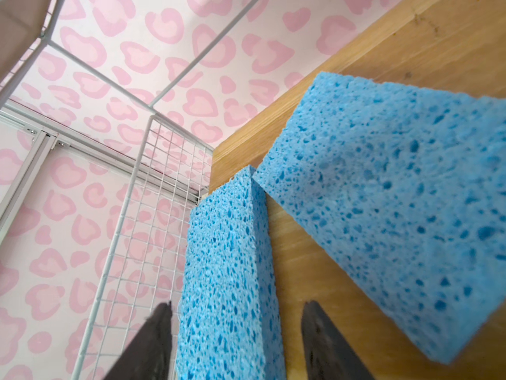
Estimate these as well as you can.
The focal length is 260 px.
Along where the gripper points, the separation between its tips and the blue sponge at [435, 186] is 26 millimetres.
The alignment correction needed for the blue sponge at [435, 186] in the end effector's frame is 77 millimetres to the right and 38 millimetres up.
